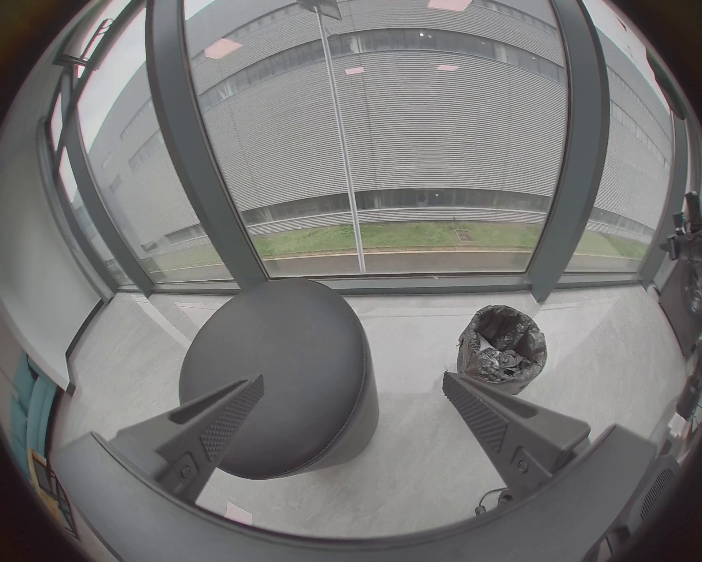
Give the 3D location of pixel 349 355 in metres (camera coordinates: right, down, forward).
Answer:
(-0.002, 0.091, 0.229)

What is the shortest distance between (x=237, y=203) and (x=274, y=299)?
665 millimetres

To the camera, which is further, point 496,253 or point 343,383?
point 496,253

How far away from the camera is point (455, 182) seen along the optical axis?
569mm

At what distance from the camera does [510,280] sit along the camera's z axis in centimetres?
75.2

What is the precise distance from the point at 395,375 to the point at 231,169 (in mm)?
997

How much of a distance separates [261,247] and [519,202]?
1.142m

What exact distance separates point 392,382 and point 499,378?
34.4 cm

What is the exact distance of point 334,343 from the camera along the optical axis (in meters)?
0.240

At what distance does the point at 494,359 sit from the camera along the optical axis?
0.403 metres

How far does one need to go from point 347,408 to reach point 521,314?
542 mm

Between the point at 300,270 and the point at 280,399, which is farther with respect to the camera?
the point at 300,270

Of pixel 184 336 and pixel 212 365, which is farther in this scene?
pixel 184 336

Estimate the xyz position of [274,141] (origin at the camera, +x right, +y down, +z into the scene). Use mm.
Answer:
(-266, -490, 543)

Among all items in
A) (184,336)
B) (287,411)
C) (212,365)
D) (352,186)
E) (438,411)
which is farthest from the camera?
(184,336)

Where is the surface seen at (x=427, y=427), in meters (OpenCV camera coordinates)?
(0.228, 0.431, 0.458)

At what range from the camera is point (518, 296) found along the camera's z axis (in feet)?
2.412

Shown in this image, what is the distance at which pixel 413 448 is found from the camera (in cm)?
41.9

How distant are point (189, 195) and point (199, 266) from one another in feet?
2.056

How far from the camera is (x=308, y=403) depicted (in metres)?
0.189

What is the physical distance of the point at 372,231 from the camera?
0.748 meters

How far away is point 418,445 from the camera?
0.423 metres

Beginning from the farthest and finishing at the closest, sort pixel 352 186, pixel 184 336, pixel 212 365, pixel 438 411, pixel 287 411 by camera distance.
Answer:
pixel 184 336, pixel 352 186, pixel 438 411, pixel 212 365, pixel 287 411
